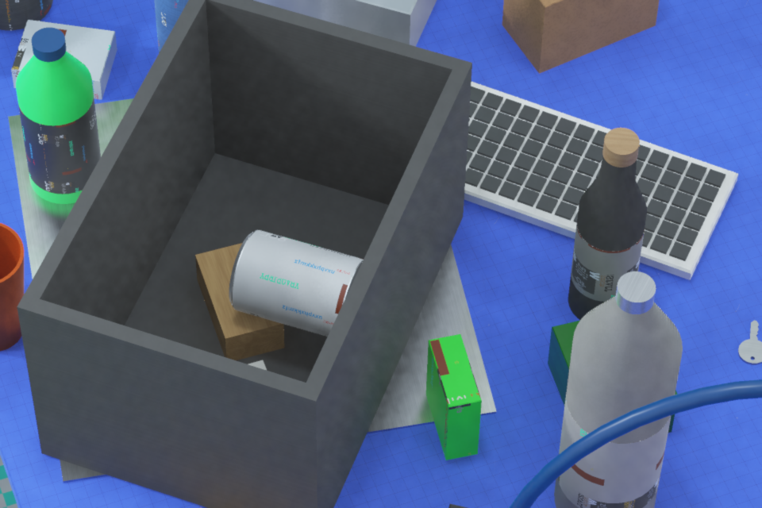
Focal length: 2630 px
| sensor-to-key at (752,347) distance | 239 cm |
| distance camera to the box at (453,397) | 225 cm |
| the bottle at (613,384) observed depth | 209 cm |
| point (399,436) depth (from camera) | 233 cm |
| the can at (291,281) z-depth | 229 cm |
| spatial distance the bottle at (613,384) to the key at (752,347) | 34 cm |
